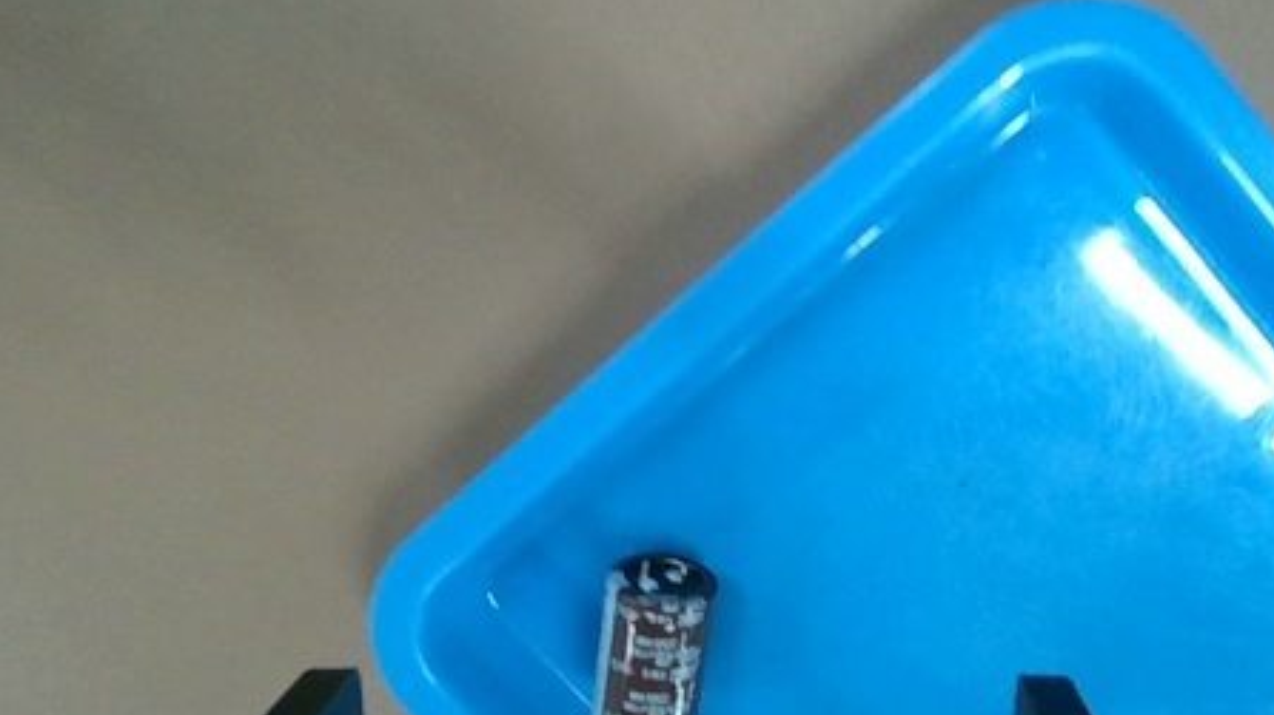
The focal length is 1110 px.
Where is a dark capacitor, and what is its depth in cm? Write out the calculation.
Location: (654, 653)
Edge pixels: (601, 647), (705, 660)
Size in the image = sqrt((705 - 601)^2 + (660 - 647)^2) = 105 px
Physical size ≈ 2.8 cm
Depth = focal length * physical size / size in the image = 1110 * 2.8 / 105 = 29.6 cm
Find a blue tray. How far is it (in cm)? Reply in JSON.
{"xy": [1178, 562], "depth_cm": 30.5}
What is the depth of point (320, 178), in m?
0.30
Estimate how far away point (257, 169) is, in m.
0.30
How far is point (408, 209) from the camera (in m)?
0.30
